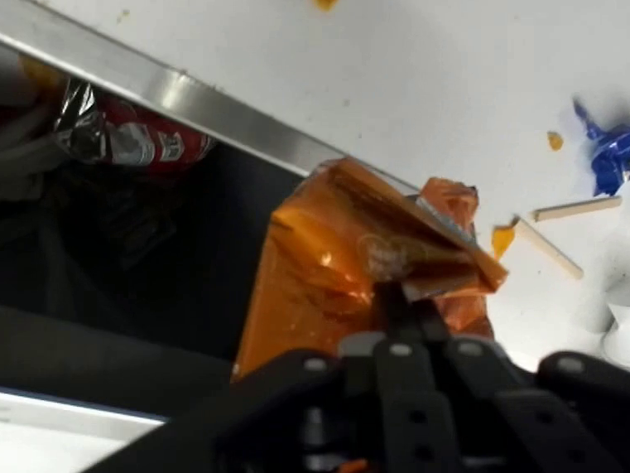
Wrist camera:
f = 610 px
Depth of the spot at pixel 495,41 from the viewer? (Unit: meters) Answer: 0.294 m
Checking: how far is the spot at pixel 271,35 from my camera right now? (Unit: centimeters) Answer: 25.2 cm
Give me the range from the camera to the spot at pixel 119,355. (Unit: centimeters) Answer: 33.9 cm
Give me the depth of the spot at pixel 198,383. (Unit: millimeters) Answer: 351 mm
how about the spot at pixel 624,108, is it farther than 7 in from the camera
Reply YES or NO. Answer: YES
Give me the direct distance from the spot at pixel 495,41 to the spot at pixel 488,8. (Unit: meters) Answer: 0.016 m
